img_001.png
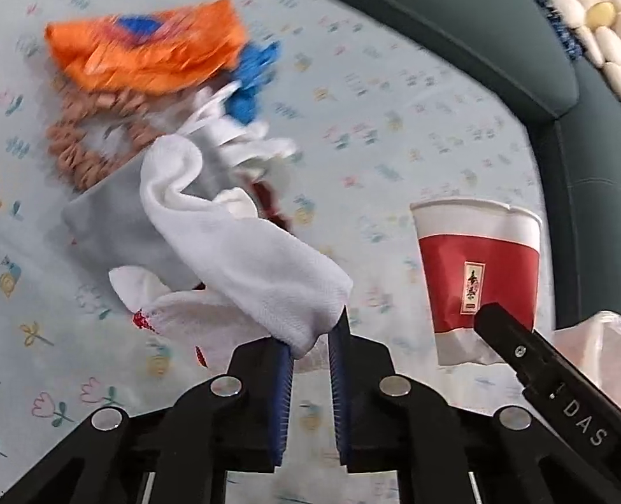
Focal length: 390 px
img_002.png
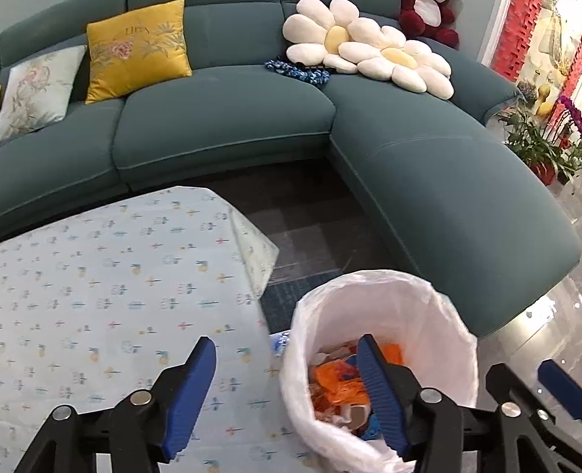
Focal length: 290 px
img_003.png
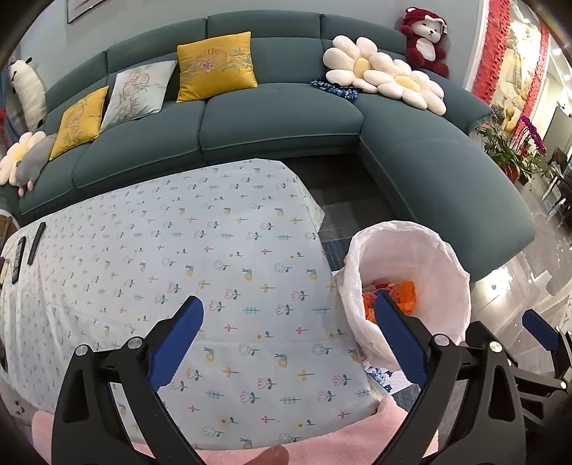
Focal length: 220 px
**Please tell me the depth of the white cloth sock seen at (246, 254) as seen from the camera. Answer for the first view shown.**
4.6 inches

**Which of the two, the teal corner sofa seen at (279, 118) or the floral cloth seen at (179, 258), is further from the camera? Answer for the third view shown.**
The teal corner sofa

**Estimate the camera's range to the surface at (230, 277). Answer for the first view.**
4.5 inches

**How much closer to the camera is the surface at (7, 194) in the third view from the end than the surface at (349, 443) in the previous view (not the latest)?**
1.6 inches

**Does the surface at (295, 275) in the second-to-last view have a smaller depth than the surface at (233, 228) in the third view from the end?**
No

